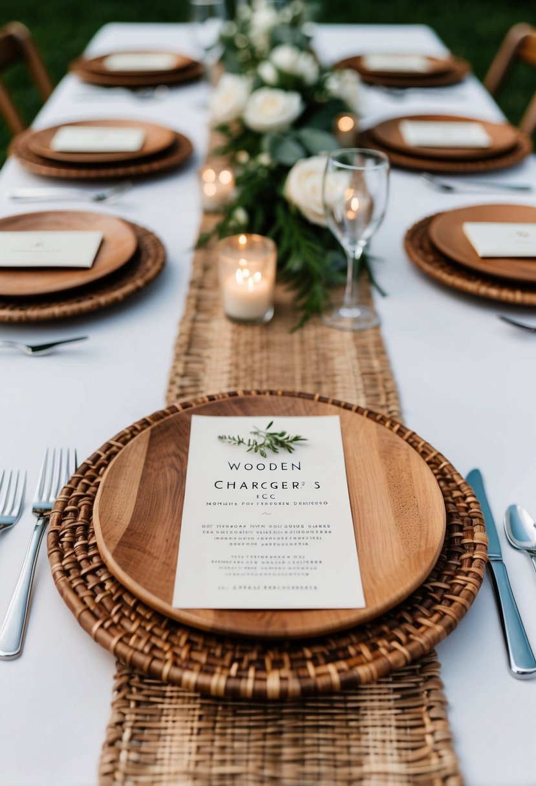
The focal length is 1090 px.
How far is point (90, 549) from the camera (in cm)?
84.1
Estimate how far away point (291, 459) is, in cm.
92.7
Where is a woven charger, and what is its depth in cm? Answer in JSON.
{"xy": [271, 658], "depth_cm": 76.3}
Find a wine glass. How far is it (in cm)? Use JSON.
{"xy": [354, 222], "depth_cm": 118.3}
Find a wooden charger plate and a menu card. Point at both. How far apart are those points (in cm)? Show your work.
Wooden charger plate: pixel (374, 507), depth: about 87.5 cm
Menu card: pixel (267, 519), depth: about 86.1 cm
Offset across the image: about 8.6 cm
Depth offset = 87.5 - 86.1 = 1.4 cm
Total distance = sqrt(offset across the image^2 + depth offset^2) = sqrt(8.6^2 + 1.4^2) = 8.7 cm
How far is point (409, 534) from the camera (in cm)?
84.3
